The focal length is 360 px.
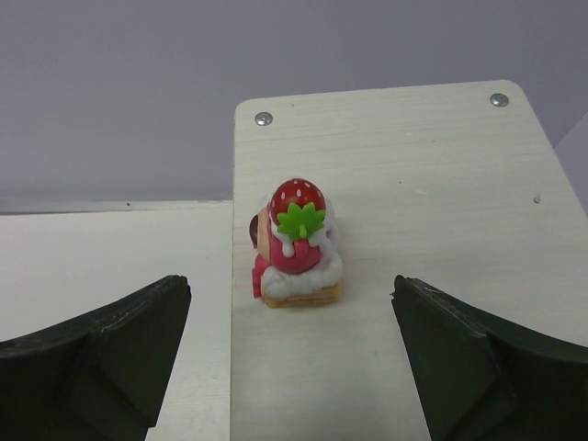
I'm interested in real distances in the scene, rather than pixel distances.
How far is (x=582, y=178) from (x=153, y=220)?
0.624 m

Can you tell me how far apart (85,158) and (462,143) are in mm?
512

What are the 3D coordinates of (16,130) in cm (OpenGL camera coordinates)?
(-36.7, 11.8, -47.7)

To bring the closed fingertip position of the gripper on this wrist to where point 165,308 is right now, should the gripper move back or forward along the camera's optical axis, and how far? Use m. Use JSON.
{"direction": "back", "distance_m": 0.028}

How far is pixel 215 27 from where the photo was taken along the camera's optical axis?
342mm

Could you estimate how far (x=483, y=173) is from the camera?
21.9 centimetres

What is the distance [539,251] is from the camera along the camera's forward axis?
19.4 centimetres

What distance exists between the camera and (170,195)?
2.034 feet

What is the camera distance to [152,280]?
22.07 inches

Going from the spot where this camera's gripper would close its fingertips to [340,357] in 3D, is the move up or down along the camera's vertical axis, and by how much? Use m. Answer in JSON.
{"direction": "down", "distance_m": 0.047}

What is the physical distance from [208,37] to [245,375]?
318 millimetres

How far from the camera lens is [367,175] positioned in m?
0.222

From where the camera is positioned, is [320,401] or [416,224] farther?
[416,224]

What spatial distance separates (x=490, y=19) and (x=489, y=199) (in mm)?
223

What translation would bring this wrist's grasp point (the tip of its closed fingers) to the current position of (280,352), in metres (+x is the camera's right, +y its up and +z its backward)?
(-0.003, -0.045, -0.025)

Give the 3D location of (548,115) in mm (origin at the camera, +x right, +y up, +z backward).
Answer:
(317, 128, -441)

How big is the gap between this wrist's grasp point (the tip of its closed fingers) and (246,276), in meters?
0.049

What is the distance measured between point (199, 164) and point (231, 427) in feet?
1.429

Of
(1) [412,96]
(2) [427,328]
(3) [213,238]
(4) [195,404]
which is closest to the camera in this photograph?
(2) [427,328]

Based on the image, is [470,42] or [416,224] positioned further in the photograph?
[470,42]

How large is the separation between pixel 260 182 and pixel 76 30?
0.281m

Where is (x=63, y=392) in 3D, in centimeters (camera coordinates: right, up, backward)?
(-4.4, -3.3, -6.9)

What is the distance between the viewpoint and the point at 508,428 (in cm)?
6.9

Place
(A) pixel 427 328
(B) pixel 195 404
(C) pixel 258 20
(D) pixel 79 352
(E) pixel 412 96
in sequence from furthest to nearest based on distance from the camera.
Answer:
(B) pixel 195 404, (C) pixel 258 20, (E) pixel 412 96, (A) pixel 427 328, (D) pixel 79 352

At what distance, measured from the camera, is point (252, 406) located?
16.3 centimetres

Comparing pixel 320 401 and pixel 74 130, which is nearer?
pixel 320 401

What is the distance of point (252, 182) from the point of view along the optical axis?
218 millimetres
